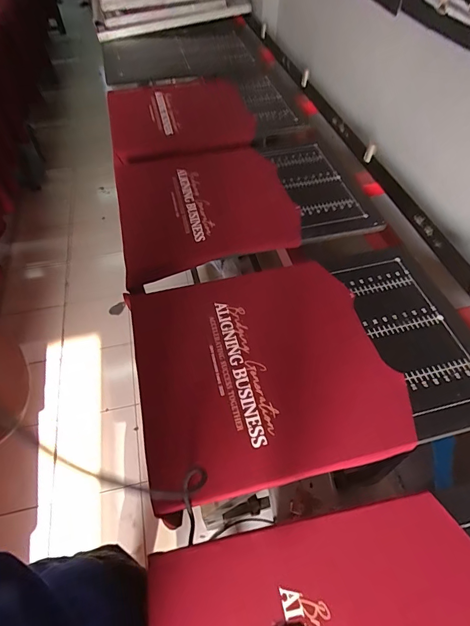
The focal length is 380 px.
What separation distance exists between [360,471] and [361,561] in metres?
0.864

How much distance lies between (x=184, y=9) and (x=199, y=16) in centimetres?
7.3

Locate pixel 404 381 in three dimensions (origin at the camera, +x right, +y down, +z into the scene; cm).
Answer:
(28.5, 11.5, 64.5)

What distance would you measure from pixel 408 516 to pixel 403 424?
133 millimetres

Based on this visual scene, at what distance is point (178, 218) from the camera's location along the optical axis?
3.073 ft

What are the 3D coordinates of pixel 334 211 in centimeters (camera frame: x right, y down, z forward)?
(24.8, -25.3, 94.9)

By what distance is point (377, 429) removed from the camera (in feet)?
1.953

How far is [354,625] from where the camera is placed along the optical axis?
0.451 metres

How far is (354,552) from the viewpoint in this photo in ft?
1.616

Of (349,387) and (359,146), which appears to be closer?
(349,387)

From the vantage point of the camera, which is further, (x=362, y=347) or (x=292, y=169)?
(x=292, y=169)

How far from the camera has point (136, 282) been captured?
32.88 inches

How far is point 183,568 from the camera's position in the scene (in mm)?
486

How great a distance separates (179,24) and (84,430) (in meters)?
1.946

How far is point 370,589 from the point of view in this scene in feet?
1.546

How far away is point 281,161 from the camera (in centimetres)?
109.4

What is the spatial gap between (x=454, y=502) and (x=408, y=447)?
0.286ft

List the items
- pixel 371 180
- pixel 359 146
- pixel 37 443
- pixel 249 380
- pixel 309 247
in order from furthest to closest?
pixel 37 443 → pixel 359 146 → pixel 371 180 → pixel 309 247 → pixel 249 380

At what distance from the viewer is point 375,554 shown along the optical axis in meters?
0.490

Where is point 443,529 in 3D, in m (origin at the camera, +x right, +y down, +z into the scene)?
(0.275, 0.285, 0.504)

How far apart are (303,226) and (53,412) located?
140.1 cm

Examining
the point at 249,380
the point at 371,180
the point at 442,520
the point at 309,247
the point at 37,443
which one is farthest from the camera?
the point at 37,443

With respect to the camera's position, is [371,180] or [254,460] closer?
[254,460]
